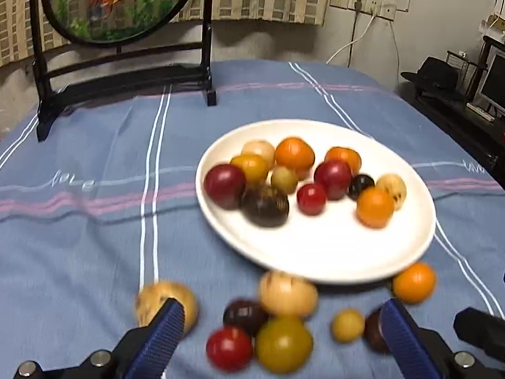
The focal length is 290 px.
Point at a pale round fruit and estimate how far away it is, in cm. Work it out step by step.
Pixel: (285, 294)
Edges: (258, 287), (316, 305)
Size in the image = sqrt((316 - 258)**2 + (305 - 287)**2) = 61 px
True size ~ 4.3 cm
Depth = focal length * true size / size in the image = 290 * 4.3 / 61 = 20.4 cm
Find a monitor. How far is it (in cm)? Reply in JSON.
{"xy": [499, 88], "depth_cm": 103.4}
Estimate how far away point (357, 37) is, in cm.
106.8
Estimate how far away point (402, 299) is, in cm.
22.4
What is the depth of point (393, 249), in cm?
26.3
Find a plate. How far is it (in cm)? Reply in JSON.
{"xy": [329, 248], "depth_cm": 26.2}
